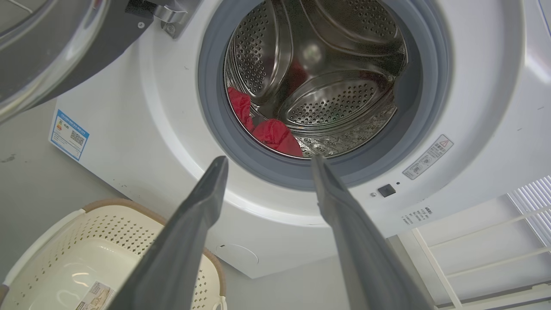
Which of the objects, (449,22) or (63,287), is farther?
(63,287)

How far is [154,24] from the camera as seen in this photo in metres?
0.280

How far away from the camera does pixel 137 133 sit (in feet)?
1.219

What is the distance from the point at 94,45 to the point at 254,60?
20.20 inches

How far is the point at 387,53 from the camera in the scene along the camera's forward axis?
1.929ft

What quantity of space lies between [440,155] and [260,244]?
15.73 inches

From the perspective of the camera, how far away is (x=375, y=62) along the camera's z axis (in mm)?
615

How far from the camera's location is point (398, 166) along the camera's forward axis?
0.341 meters

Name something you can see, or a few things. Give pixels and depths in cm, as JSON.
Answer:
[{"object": "clothes", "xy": [275, 135], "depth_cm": 55.1}]

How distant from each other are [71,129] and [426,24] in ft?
1.981

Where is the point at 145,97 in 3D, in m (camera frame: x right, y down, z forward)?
(-0.200, -0.081, 0.327)

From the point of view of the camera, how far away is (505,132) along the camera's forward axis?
262 mm

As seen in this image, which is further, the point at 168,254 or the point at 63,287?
the point at 63,287

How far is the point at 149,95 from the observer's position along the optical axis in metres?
0.332

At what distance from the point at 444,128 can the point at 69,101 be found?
2.003 ft

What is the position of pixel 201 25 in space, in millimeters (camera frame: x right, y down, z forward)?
(-96, -164, 278)

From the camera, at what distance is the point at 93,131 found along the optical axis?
390 mm

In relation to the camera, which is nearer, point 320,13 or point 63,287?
point 63,287
